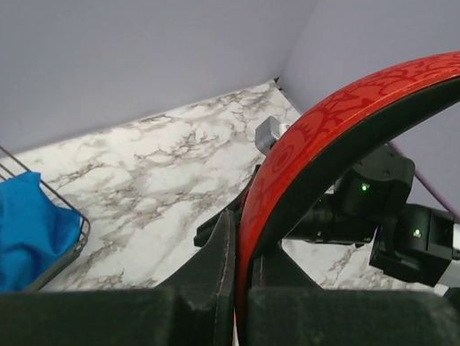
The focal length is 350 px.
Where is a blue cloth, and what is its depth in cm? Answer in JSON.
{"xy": [28, 232], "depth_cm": 44.7}
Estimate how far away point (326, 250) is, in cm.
75.3
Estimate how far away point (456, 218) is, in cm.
37.7
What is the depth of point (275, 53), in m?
0.913
